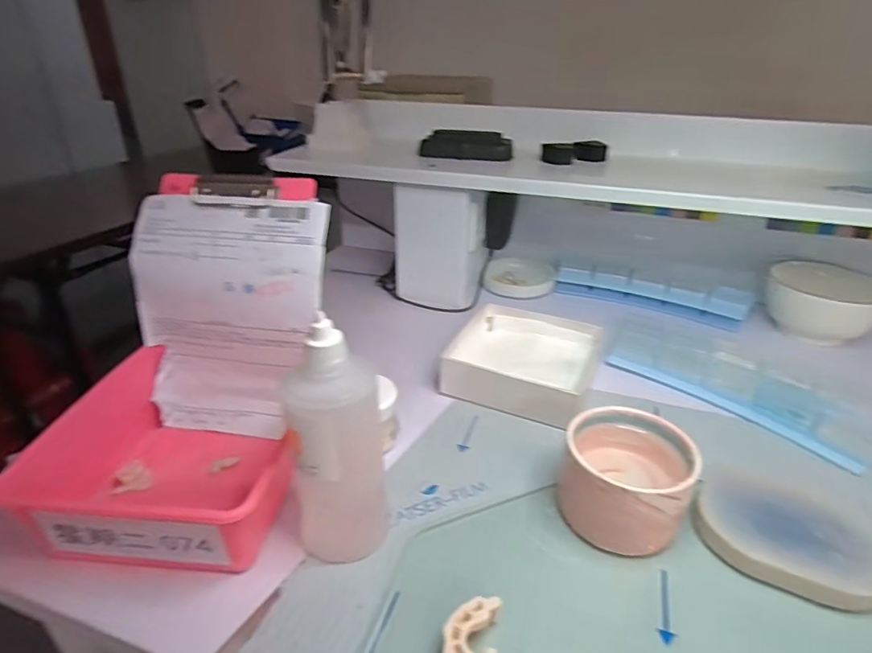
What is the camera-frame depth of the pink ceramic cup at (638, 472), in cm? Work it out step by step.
Edges: (629, 406), (629, 557)
Real span across the view: about 10.0 cm
Span in pixels = 557 - 406 = 151 px
Focal length: about 520 px
Depth = focal length * real span / span in pixels = 520 * 10.0 / 151 = 34.4 cm
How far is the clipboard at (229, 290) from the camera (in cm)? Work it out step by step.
Edges: (274, 179), (274, 439)
Real span across the view: about 21.9 cm
Span in pixels = 439 - 179 = 260 px
Depth = focal length * real span / span in pixels = 520 * 21.9 / 260 = 43.8 cm
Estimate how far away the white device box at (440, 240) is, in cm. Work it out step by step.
Edges: (440, 188), (440, 310)
Real span across the view: about 15.2 cm
Span in pixels = 310 - 188 = 122 px
Depth = focal length * real span / span in pixels = 520 * 15.2 / 122 = 64.8 cm
